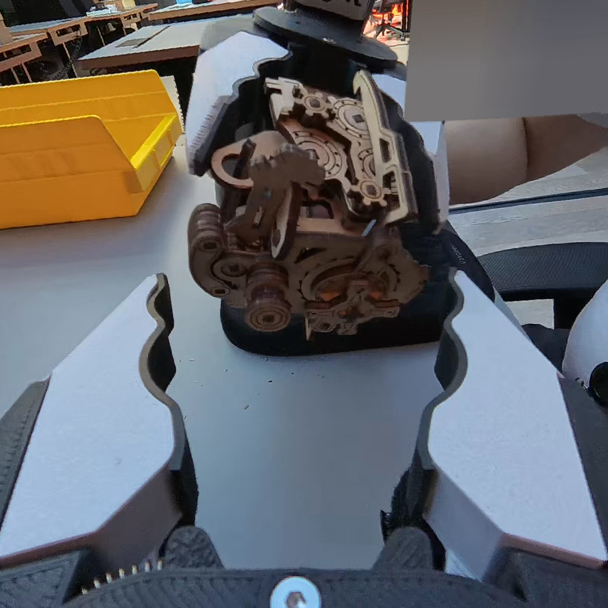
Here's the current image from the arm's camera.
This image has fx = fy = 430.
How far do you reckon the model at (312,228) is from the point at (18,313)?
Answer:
That's roughly 12.1 inches.
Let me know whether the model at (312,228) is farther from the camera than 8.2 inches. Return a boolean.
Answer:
false
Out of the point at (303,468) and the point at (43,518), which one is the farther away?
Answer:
The point at (303,468) is the farther one.
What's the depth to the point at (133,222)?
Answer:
Close to 17.3 inches.
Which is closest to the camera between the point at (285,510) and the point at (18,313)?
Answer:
The point at (285,510) sits closer.
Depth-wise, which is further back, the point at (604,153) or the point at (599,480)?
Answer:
The point at (604,153) is more distant.
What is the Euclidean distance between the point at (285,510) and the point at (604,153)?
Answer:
About 108.0 inches apart.
